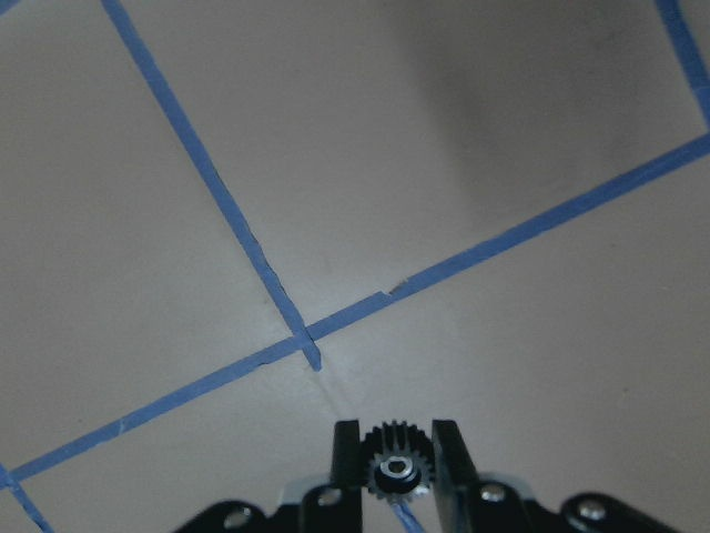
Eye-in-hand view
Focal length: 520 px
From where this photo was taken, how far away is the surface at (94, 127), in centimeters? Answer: 28.8 cm.
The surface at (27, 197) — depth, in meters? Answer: 0.302 m.
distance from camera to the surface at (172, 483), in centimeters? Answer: 34.2 cm.
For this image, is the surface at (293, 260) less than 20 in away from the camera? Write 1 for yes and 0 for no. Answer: 1
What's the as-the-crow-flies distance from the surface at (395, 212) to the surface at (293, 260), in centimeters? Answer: 6.4 cm.
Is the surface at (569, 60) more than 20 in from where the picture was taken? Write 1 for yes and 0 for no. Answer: 0
